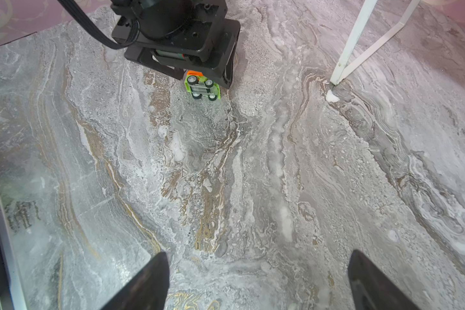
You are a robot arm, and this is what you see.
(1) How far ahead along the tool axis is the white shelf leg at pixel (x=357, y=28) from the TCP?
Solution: ~21.3 centimeters
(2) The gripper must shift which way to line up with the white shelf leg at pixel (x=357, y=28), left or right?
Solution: right
